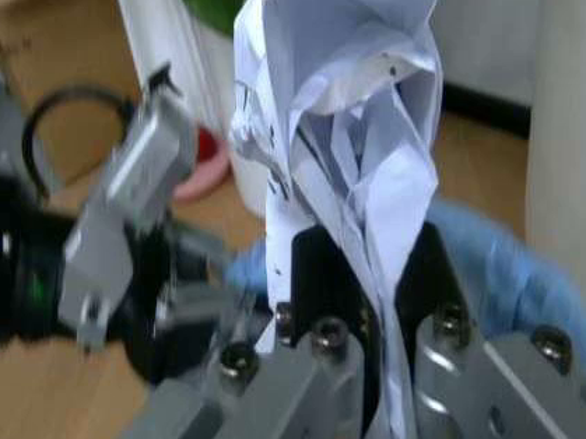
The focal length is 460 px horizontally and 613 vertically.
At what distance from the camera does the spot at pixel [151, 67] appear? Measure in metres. 1.230
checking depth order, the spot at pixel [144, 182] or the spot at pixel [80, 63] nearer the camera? spot at pixel [144, 182]
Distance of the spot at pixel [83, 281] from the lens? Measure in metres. 0.239
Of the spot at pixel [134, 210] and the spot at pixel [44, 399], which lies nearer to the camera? spot at pixel [134, 210]
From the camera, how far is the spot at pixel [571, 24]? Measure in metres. 0.389
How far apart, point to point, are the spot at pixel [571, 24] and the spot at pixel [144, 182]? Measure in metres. 0.378
